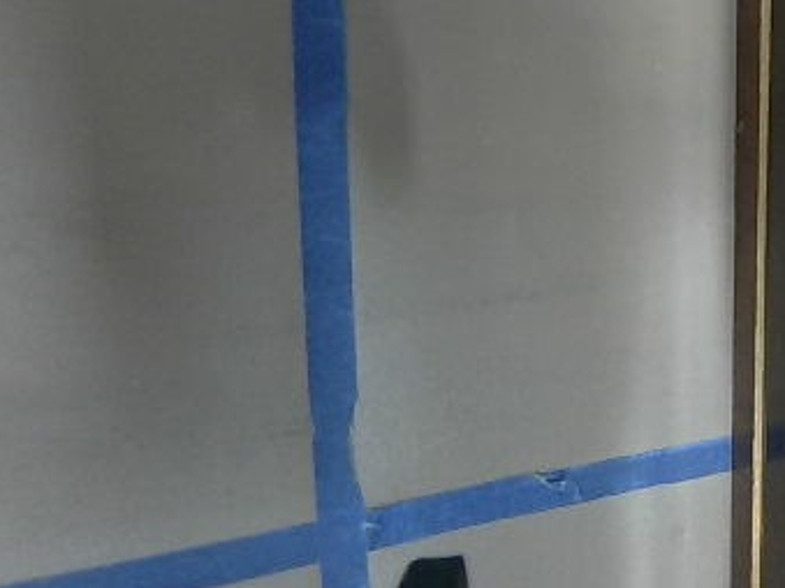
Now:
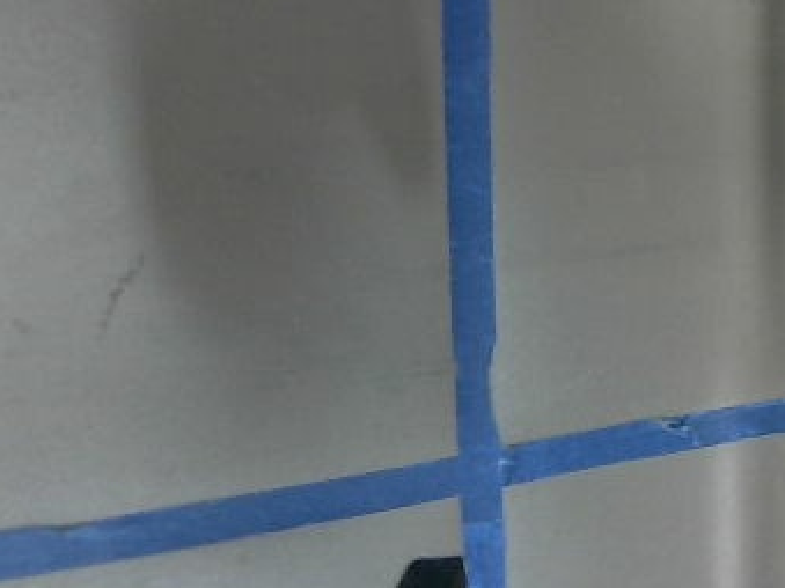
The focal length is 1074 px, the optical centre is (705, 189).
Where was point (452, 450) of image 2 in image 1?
[310, 515]
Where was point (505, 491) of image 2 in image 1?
[370, 556]
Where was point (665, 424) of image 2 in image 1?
[543, 479]
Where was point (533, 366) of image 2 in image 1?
[399, 424]
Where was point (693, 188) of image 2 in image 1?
[569, 233]
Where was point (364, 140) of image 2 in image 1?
[208, 189]
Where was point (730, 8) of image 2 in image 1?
[606, 47]
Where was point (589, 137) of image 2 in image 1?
[456, 182]
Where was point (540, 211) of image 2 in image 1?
[404, 261]
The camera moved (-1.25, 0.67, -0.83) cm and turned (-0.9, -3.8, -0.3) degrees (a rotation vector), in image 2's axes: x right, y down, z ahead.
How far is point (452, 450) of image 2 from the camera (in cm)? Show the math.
Match in image 1: (310, 515)
Lens distortion: small
Without the rotation = (310, 515) rotated by (0.9, 3.8, 0.3) degrees = (389, 488)
Disparity in x = 389 − 452 = -63 px
Pixels from centre = 389 − 705 = -316 px
Depth = (focal length × move right − pixels from centre × move ahead) / disparity = (1074 × (-1.25) − (-316) × (-0.83)) / (-63) = (-1342.5 − 262.28) / (-63) = -1604.78 / (-63) = 25.5 cm
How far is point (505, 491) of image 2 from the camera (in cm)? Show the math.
Match in image 1: (370, 556)
Lens distortion: small
Without the rotation = (370, 556) rotated by (0.9, 3.8, 0.3) degrees = (446, 529)
Disparity in x = 446 − 505 = -59 px
Pixels from centre = 446 − 705 = -259 px
Depth = (focal length × move right − pixels from centre × move ahead) / disparity = (1074 × (-1.25) − (-259) × (-0.83)) / (-59) = (-1342.5 − 214.97) / (-59) = -1557.47 / (-59) = 26.4 cm
